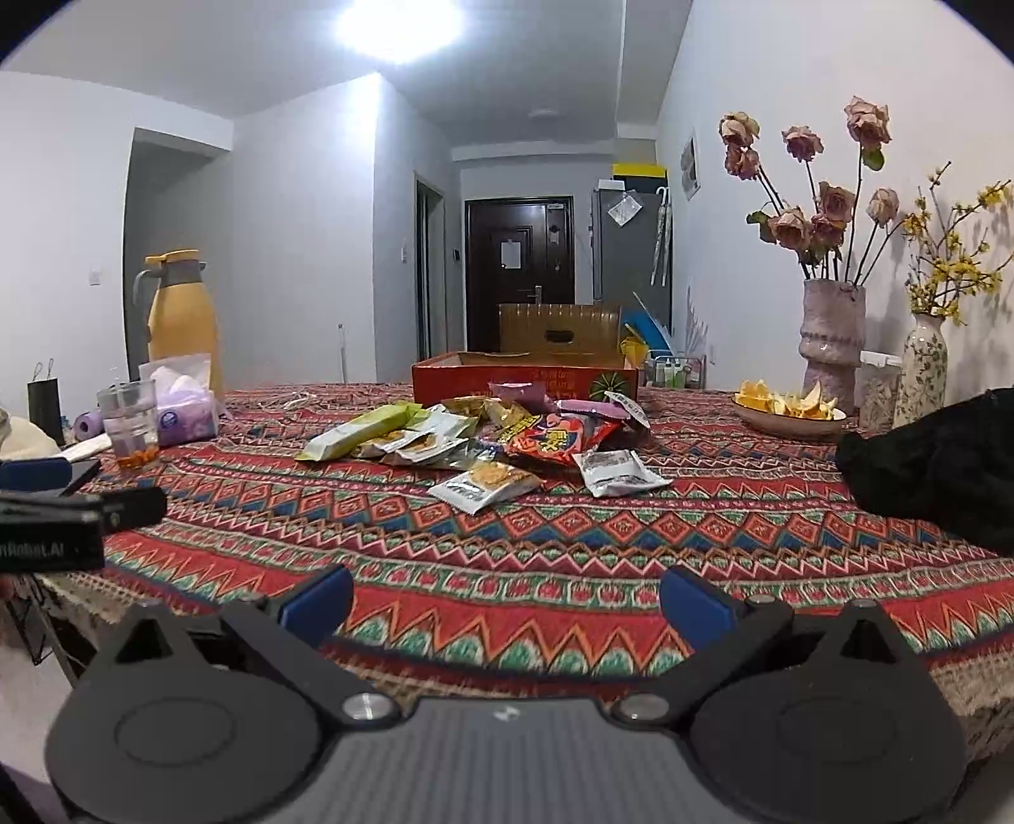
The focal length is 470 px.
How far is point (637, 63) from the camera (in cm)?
207.1
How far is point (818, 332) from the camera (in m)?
0.66
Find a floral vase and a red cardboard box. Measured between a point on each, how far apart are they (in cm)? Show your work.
Floral vase: pixel (832, 333), depth: about 63.7 cm
Red cardboard box: pixel (455, 373), depth: about 65.7 cm
Offset in the image plane: about 62.4 cm
Depth offset = 65.7 - 63.7 = 2.0 cm
Total distance = sqrt(offset in the image plane^2 + depth offset^2) = sqrt(62.4^2 + 2.0^2) = 62.4 cm
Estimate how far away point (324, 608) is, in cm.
10.5
